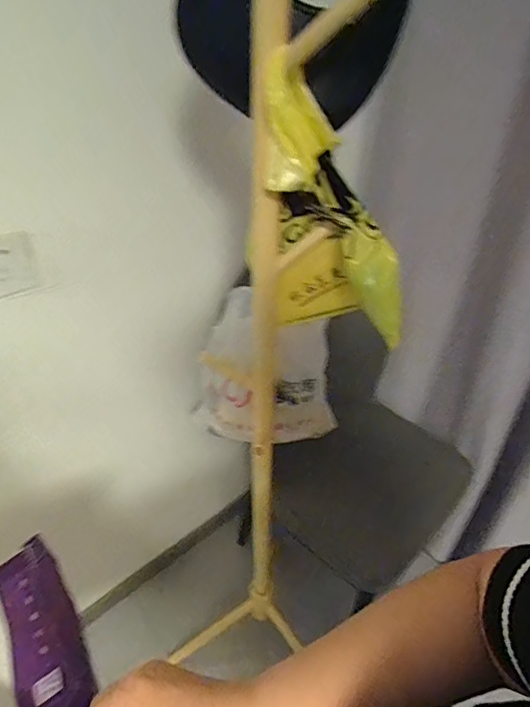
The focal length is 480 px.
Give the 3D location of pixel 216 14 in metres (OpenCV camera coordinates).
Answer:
(-0.045, -0.313, 0.443)

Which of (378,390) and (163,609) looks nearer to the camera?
(378,390)

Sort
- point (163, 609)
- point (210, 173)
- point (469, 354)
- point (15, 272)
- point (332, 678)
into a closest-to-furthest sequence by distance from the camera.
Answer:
point (332, 678) < point (15, 272) < point (210, 173) < point (469, 354) < point (163, 609)

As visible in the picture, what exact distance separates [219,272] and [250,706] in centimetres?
89.6

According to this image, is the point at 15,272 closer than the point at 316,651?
No

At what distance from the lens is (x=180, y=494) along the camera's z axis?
1460mm

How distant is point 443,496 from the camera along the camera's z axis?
1258mm

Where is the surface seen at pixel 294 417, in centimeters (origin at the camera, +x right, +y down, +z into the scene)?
(4.8, 10.4, 77.8)

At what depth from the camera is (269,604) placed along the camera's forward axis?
114.8 centimetres

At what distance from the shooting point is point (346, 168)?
44.88 inches

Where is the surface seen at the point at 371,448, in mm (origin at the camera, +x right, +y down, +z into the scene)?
(282, 251, 1269)

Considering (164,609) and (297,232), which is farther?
(164,609)

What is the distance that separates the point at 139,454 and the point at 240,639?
25.01 inches

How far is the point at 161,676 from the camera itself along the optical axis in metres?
0.313

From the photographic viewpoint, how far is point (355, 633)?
1.125 feet

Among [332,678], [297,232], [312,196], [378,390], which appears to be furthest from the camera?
[378,390]

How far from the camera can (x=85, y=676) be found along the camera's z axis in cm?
55.0

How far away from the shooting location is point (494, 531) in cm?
107.0

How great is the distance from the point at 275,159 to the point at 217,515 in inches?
49.69

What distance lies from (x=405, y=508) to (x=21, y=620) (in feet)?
3.407

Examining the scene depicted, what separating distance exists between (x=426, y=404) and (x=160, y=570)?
955 millimetres

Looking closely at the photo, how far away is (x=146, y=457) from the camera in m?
1.405

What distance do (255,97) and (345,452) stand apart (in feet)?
3.348
